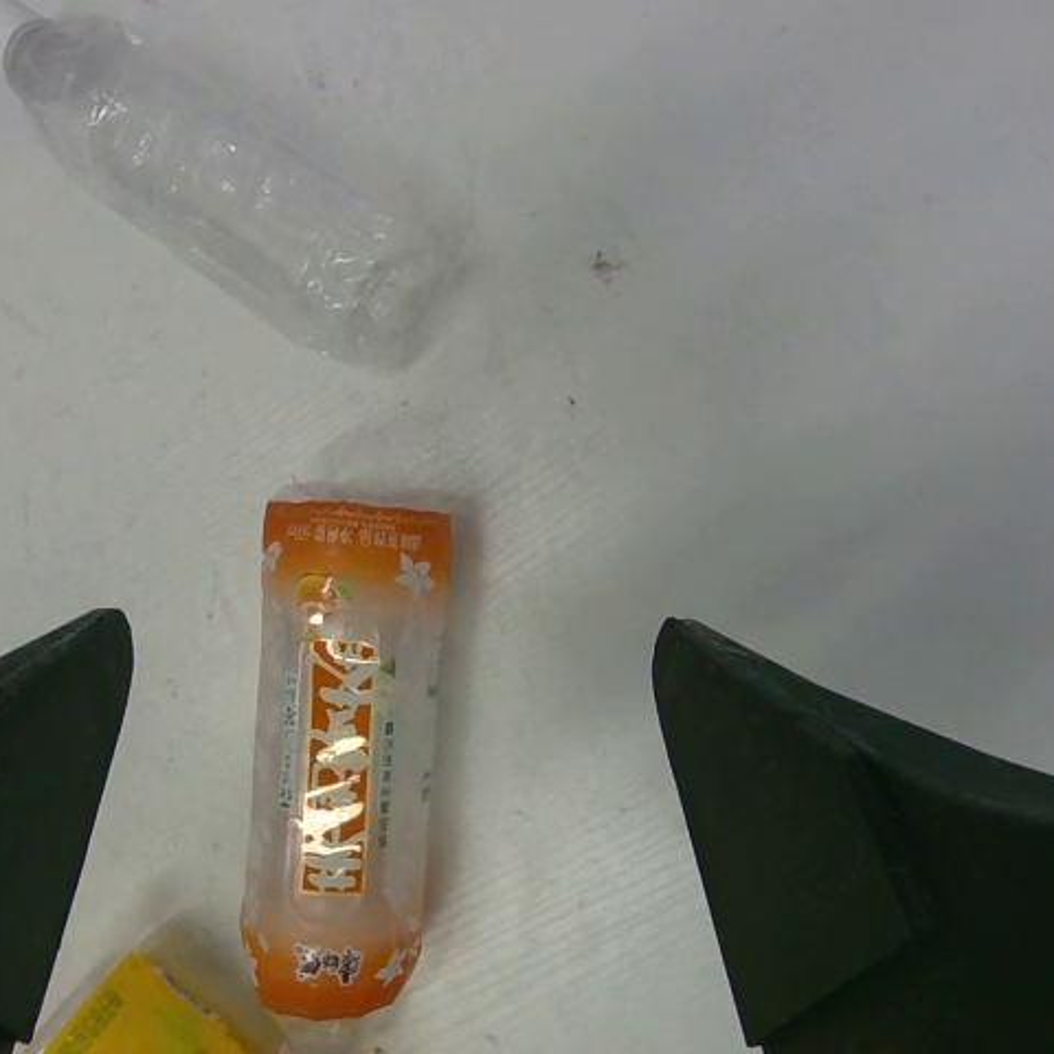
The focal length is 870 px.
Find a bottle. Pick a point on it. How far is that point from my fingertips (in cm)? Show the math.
Where the fingertips would meet: pixel (391, 633), depth ≈ 14.9 cm
Bottle: pixel (332, 258), depth ≈ 34.3 cm
Forward = object depth - fingertip depth = 34.3 - 14.9 = 19.4 cm
Right of the fingertips ≈ -2.7 cm
Down from the fingertips ≈ -12.4 cm
Total distance = √(forward² + right² + down²) = √(19.4² + (-2.7)² + (-12.4)²) = 23.2 cm
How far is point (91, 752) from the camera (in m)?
0.131
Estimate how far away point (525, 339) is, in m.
0.322
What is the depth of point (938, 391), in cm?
28.5
